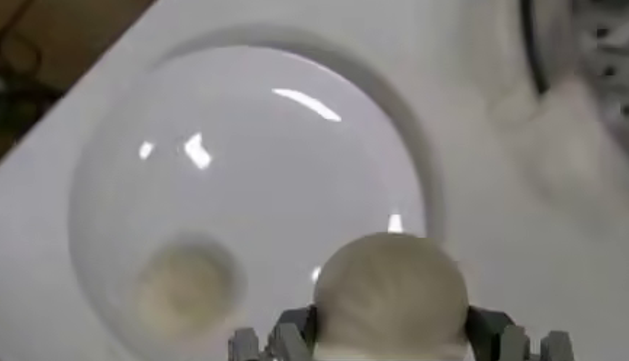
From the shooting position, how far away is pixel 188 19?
441 mm

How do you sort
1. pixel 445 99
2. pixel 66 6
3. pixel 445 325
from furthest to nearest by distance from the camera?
pixel 66 6
pixel 445 99
pixel 445 325

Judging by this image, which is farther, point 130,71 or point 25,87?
point 25,87

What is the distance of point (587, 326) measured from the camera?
0.460m

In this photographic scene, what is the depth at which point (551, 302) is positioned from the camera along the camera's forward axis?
45.9cm

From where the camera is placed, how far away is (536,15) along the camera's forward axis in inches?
10.93

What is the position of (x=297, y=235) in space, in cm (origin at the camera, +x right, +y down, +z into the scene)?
(-1.5, 5.3, 45.8)

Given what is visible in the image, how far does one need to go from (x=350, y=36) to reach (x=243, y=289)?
0.258 metres

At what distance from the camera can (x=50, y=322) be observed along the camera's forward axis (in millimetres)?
482

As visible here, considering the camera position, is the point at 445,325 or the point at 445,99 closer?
the point at 445,325

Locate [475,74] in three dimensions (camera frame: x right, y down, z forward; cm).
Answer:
(15.1, -9.9, 43.5)

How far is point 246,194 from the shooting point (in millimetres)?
456

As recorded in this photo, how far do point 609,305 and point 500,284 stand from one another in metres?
0.121

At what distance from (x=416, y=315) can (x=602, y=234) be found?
347 mm

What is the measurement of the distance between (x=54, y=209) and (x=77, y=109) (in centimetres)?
9.6

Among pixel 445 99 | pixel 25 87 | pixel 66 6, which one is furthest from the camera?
pixel 66 6

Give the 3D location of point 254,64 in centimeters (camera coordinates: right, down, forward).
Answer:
(-5.0, -10.0, 42.5)

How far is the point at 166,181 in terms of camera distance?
0.457m

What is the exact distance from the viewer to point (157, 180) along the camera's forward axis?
1.499ft

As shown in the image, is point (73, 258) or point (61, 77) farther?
point (61, 77)

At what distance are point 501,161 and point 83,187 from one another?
387 mm

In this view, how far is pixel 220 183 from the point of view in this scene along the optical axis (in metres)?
0.456

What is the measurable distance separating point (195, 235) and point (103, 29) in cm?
84.0
